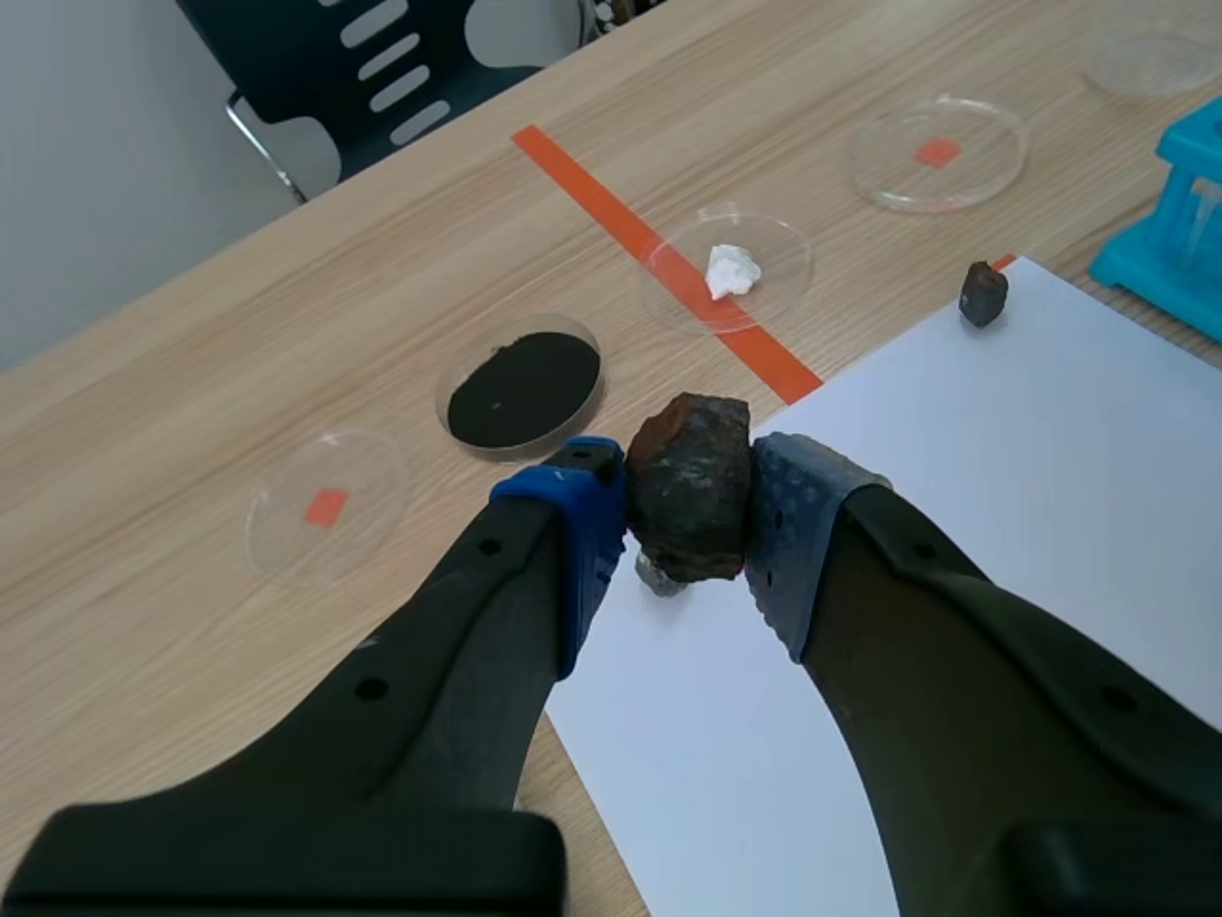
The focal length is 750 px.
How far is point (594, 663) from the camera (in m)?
0.292
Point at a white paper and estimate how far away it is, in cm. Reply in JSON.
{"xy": [995, 497], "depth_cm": 29.0}
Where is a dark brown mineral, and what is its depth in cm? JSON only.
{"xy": [690, 493], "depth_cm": 13.5}
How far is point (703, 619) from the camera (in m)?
0.292
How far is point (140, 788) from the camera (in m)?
0.313
